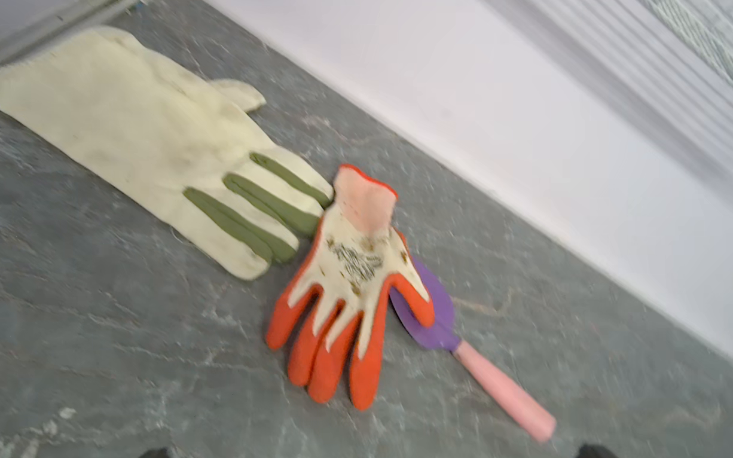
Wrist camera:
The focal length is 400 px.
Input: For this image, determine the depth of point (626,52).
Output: Point (626,52) has a depth from the camera of 17.9 inches.
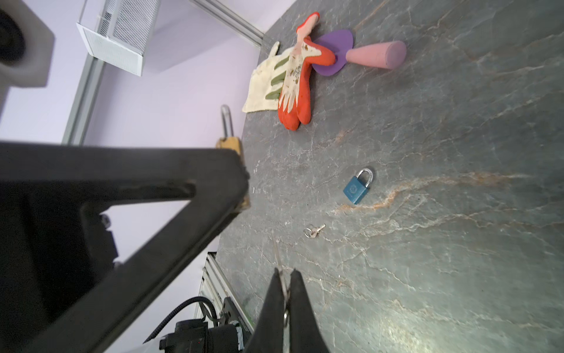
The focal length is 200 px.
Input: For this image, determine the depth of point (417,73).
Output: Point (417,73) has a depth from the camera of 8.8 inches.
